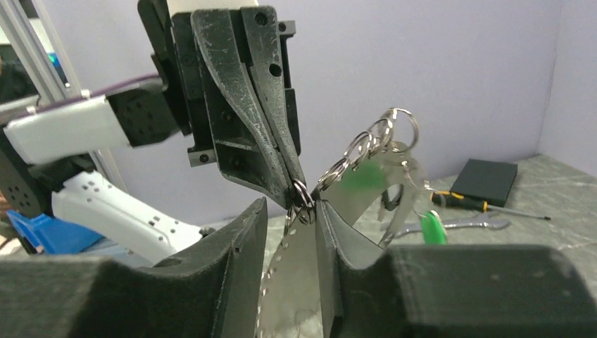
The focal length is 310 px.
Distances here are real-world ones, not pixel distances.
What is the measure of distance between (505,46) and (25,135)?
0.85 meters

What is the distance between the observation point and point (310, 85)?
63.3 centimetres

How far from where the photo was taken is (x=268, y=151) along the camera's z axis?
5.94 inches

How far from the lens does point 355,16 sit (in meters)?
0.59

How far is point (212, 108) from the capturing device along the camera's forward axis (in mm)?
189

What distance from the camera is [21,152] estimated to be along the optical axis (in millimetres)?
367

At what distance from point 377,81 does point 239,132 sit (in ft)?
1.70

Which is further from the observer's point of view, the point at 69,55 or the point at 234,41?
the point at 69,55

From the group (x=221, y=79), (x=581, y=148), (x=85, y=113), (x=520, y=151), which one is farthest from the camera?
(x=520, y=151)

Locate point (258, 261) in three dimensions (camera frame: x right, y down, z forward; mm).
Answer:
(-18, 38, 122)

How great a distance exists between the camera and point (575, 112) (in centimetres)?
64.9

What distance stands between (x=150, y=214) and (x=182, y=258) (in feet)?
1.27

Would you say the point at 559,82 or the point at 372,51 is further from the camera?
the point at 559,82

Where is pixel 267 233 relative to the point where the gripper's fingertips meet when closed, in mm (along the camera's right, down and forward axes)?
(-73, 125, 519)

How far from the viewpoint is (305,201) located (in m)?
0.14

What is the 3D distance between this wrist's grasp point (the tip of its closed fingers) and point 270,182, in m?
0.02

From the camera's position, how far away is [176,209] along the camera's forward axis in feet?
2.36

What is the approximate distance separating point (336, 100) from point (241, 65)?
1.627 feet

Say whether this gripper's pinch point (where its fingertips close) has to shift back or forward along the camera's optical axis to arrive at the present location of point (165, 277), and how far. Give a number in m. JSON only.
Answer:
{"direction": "back", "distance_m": 0.106}

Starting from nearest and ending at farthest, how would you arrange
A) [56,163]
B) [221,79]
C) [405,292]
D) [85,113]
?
[405,292], [221,79], [85,113], [56,163]

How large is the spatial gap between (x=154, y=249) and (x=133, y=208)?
0.212ft

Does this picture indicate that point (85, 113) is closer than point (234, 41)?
No

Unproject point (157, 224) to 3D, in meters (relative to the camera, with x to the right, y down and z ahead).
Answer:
(-0.197, 0.077, 0.409)

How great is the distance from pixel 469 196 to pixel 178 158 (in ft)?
2.02

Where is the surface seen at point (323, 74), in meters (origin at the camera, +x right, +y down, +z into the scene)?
(0.040, -0.190, 0.627)

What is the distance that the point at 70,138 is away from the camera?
1.115ft

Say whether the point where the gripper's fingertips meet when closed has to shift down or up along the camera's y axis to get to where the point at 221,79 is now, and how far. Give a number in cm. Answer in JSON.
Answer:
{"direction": "up", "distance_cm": 6.7}
